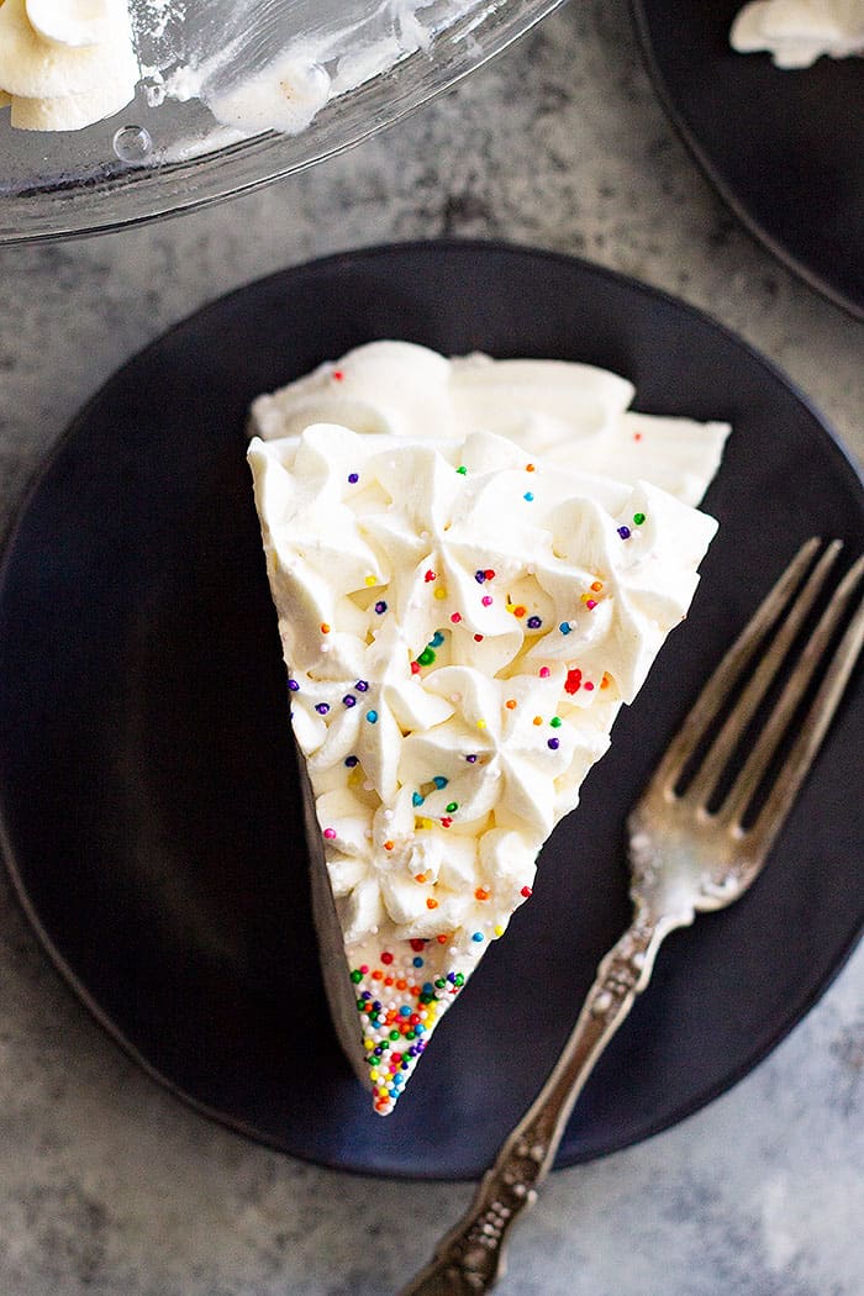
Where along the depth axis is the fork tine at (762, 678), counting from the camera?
Approximately 0.357 m.
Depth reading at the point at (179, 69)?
Maybe 0.283 m.
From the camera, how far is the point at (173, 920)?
It's 0.353 m away.
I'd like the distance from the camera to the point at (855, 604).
Maybe 0.358 m.
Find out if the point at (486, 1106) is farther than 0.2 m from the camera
Yes.
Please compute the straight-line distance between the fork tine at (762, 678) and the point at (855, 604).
0.020 m or so.
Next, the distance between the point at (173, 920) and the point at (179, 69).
Close to 0.139 m.
